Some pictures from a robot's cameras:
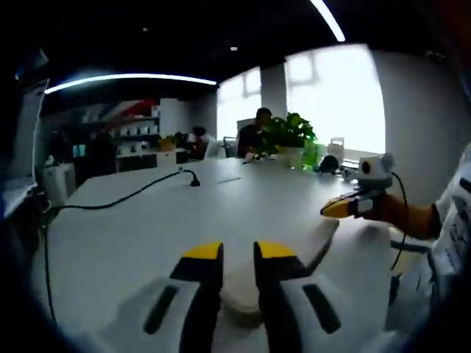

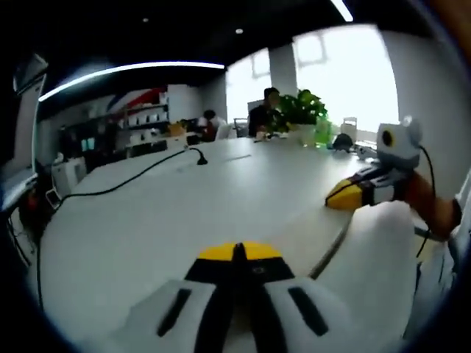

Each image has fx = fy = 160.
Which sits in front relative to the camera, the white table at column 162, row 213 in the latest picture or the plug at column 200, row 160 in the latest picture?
the white table
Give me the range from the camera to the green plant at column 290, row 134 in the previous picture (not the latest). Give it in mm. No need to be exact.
946 millimeters
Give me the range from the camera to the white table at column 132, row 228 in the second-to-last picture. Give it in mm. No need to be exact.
245 millimeters
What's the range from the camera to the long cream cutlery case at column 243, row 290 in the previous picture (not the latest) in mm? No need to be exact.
140 millimeters
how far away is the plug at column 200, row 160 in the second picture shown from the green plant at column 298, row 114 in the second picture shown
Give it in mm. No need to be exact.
688 millimeters
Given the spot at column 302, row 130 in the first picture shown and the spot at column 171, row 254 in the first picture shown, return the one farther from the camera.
the spot at column 302, row 130 in the first picture shown
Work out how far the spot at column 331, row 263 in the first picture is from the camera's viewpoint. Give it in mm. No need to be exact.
166 millimeters
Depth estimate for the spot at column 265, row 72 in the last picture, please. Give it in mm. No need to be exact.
2836 millimeters
